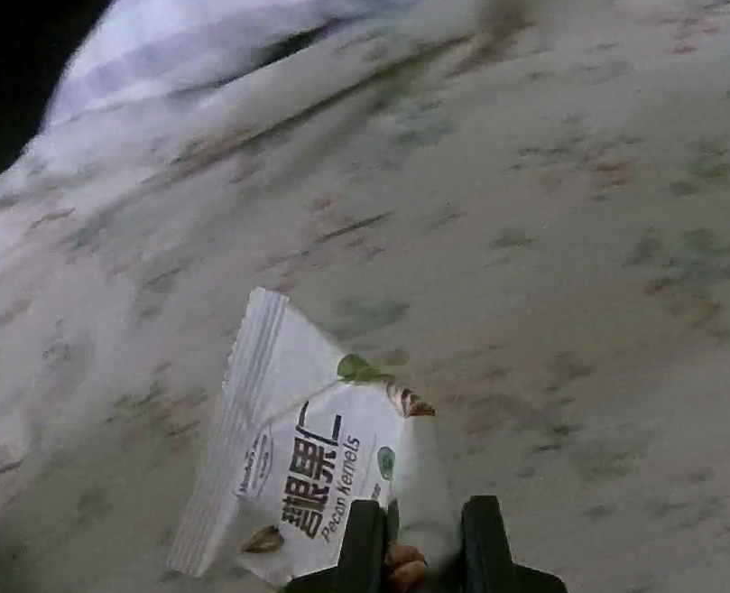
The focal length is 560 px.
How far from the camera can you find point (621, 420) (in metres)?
0.185

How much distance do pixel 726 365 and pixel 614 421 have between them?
0.044m

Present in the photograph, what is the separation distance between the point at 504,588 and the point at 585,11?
0.286 meters

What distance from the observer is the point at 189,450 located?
0.819 ft

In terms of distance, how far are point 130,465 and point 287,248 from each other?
126mm

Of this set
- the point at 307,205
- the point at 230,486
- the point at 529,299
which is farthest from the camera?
the point at 307,205

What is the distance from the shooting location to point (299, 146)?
29.2 cm

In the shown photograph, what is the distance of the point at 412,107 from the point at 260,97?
0.074m

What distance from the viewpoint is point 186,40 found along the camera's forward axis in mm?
267

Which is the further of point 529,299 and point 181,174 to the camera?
point 181,174

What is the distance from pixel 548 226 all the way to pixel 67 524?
0.867 ft

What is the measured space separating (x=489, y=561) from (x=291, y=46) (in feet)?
0.804

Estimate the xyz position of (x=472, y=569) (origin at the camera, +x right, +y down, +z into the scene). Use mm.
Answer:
(17, 45, 91)

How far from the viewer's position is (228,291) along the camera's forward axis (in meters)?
0.283

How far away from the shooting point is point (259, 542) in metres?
0.156

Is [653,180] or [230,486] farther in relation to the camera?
[653,180]

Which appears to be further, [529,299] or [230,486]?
[529,299]

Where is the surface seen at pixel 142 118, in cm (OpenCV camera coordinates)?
(-12.4, -9.8, 30.8)

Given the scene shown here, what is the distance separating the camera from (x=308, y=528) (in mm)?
142

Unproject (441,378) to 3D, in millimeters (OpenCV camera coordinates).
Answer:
(28, 30, 221)

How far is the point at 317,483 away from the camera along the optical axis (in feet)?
0.454

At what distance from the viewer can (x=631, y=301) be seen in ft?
0.674

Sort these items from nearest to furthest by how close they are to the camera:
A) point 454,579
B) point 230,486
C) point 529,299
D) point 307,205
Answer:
point 454,579
point 230,486
point 529,299
point 307,205
